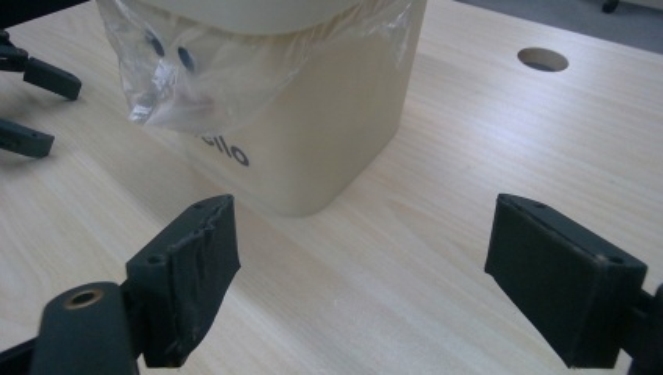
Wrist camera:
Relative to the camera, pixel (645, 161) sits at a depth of 26 cm.
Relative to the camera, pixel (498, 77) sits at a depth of 33 cm.
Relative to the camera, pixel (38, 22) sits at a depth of 43 cm.
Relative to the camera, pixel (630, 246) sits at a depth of 21 cm.
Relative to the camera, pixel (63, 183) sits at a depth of 25 cm.
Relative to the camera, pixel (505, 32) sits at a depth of 40 cm.
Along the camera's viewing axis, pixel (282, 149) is 18 cm out.
